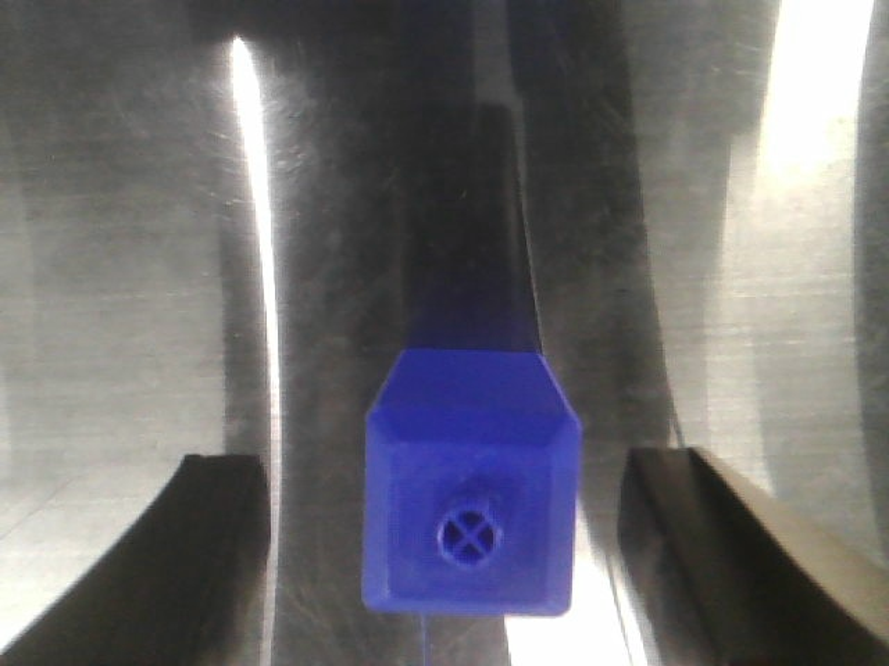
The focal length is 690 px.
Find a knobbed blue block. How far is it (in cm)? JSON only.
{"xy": [474, 430], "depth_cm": 13.9}
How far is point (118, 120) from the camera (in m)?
0.212
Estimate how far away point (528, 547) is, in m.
0.138
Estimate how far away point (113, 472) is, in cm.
22.4
